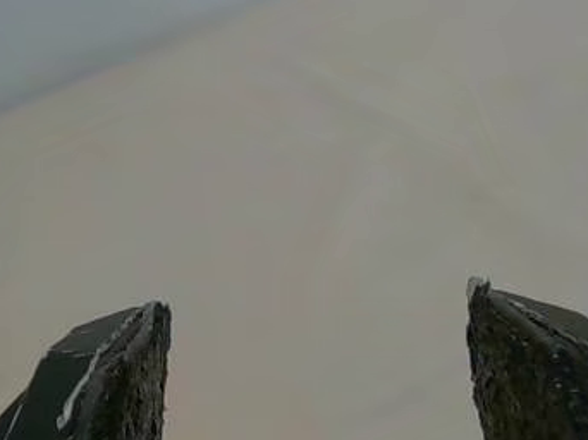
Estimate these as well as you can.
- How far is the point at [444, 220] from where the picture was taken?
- Around 15.2 in
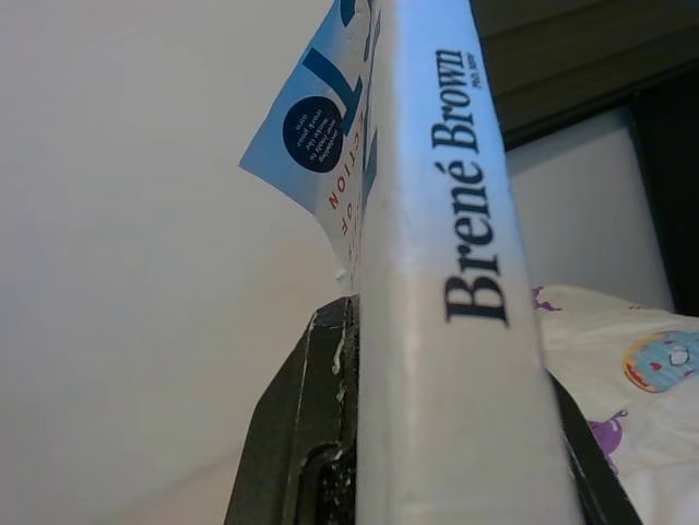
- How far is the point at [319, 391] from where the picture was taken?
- Around 2.6 in
